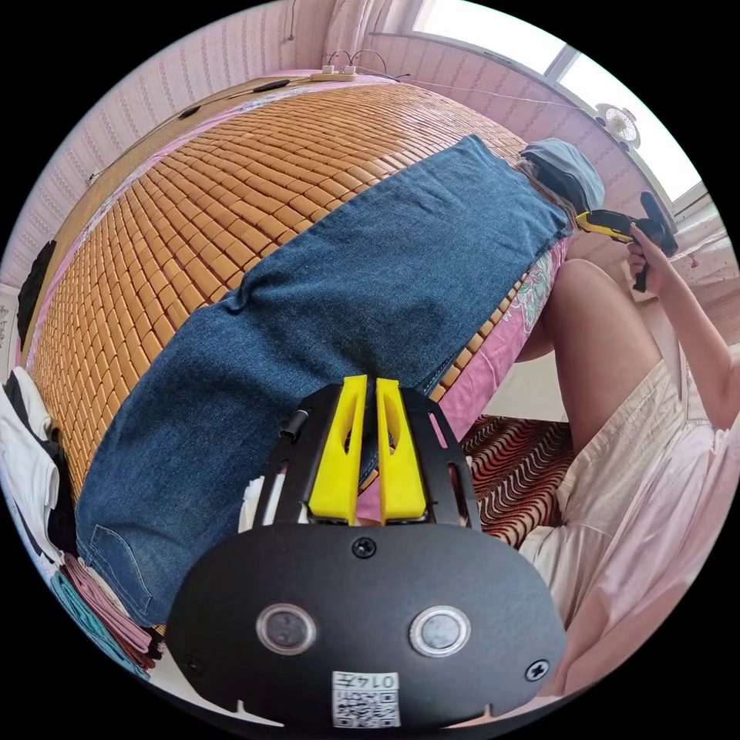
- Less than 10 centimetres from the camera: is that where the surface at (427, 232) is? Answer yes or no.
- no
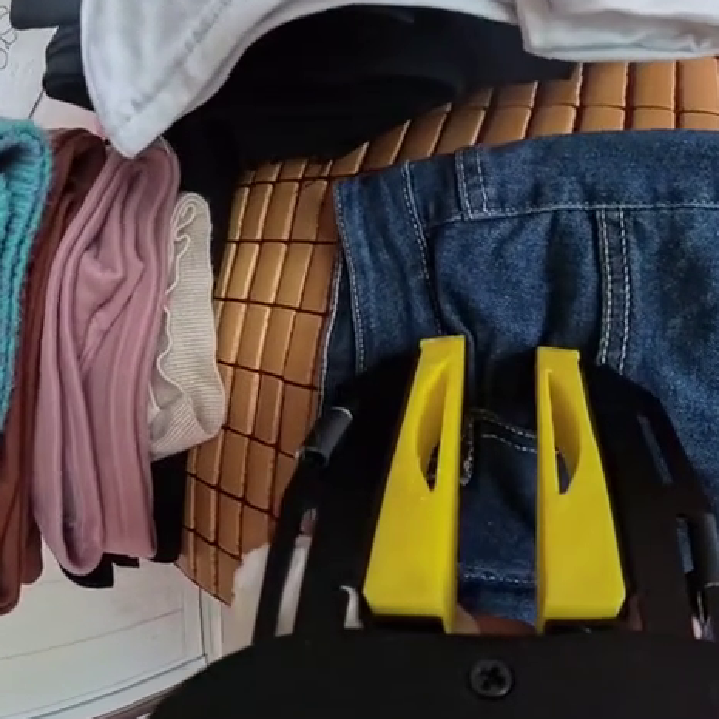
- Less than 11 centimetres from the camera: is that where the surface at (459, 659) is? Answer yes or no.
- yes
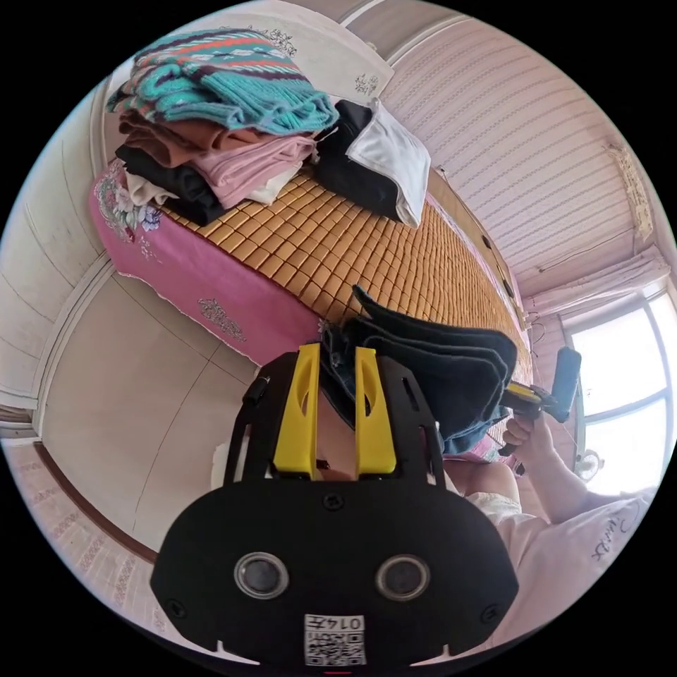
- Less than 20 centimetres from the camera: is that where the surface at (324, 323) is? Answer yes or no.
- no
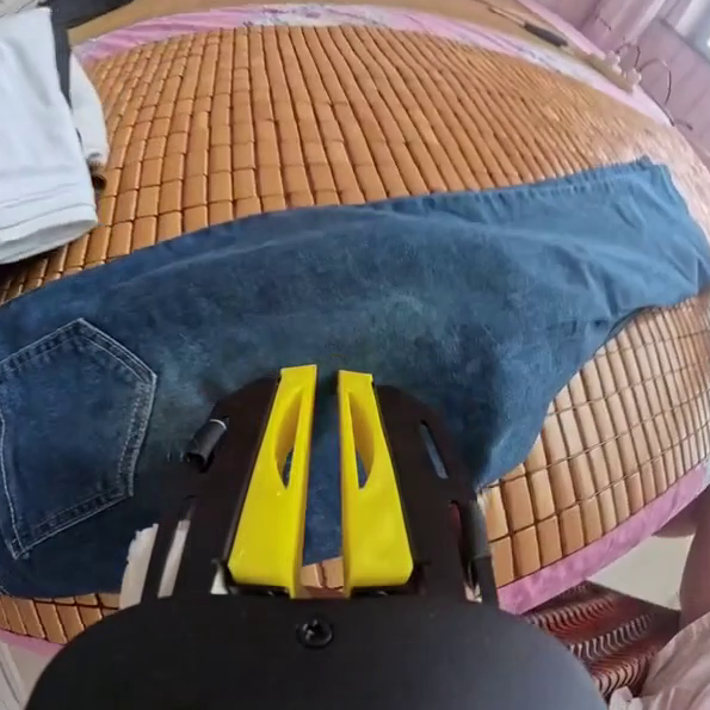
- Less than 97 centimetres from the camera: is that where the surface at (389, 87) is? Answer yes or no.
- yes
